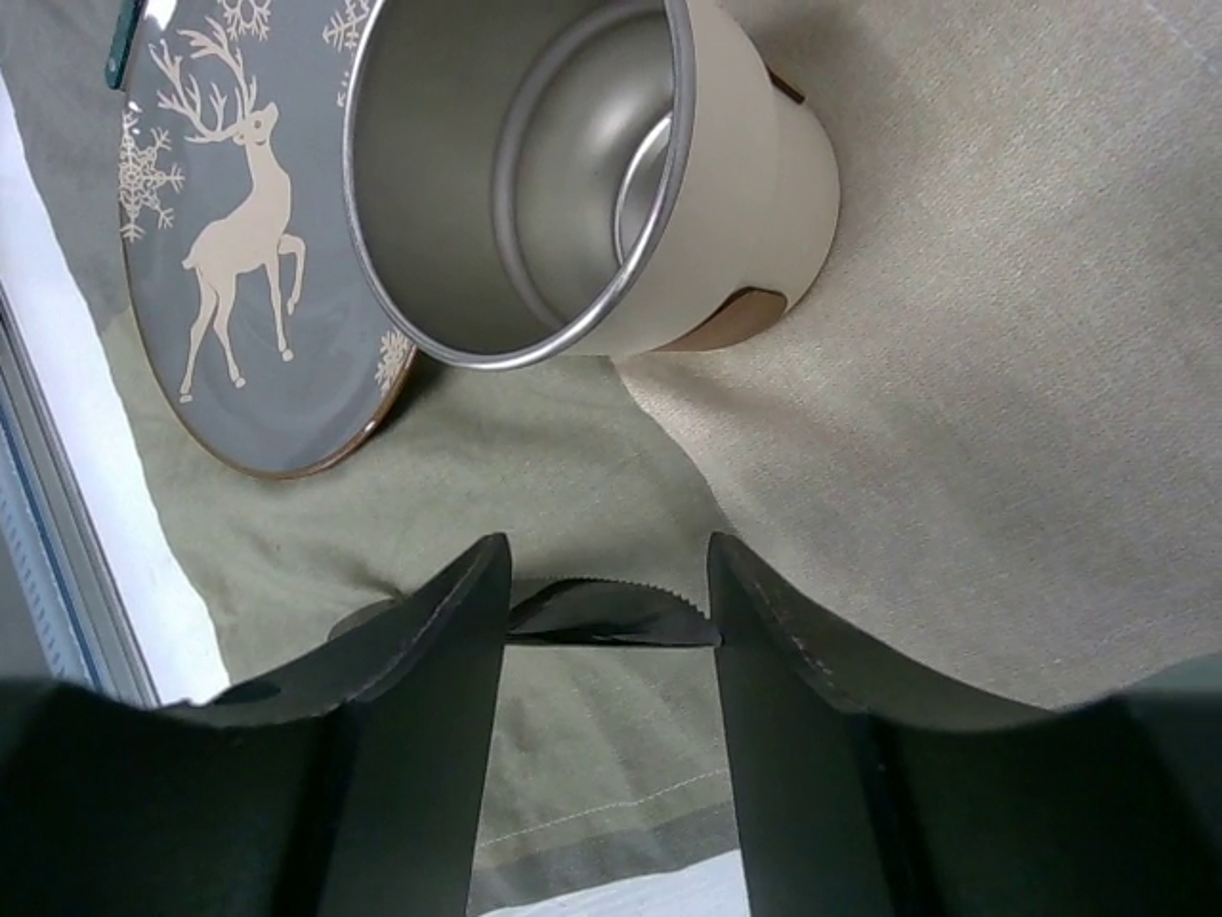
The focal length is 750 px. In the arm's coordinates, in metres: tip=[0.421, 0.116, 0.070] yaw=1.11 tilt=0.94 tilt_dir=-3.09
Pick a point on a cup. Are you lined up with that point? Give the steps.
Cup: at (583, 176)
Where the gripper would land if it went straight down: (717, 520)
Error right in the image ≈ -0.034 m
Error up in the image ≈ 0.088 m
Image right, in the arm's axes = (cos(yaw), sin(yaw)) = (cos(1.11), sin(1.11)) = (0.445, 0.896)
Image up, in the arm's axes = (-sin(yaw), cos(yaw)) = (-0.896, 0.445)
Move = error right × image right + error up × image up = -0.034 × (0.445, 0.896) + 0.088 × (-0.896, 0.445) = (-0.094, 0.009) m
Goal = tip + move = (0.421, 0.116) + (-0.094, 0.009) = (0.327, 0.125) m
Distance to move = √((-0.094)² + 0.009²) = 0.094 m
Lined up (within 0.02 m)? 0.094 ≥ 0.02, so no
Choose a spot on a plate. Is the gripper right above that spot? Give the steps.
Plate: at (277, 354)
Where the gripper would land if it went straight down: (717, 520)
Error right in the image ≈ -0.190 m
Error up in the image ≈ 0.048 m
Image right, in the arm's axes = (cos(yaw), sin(yaw)) = (cos(1.11), sin(1.11)) = (0.445, 0.896)
Image up, in the arm's axes = (-sin(yaw), cos(yaw)) = (-0.896, 0.445)
Move = error right × image right + error up × image up = -0.190 × (0.445, 0.896) + 0.048 × (-0.896, 0.445) = (-0.128, -0.149) m
Goal = tip + move = (0.421, 0.116) + (-0.128, -0.149) = (0.293, -0.033) m
Distance to move = √((-0.128)² + (-0.149)²) = 0.196 m
Lined up (within 0.02 m)? 0.196 ≥ 0.02, so no
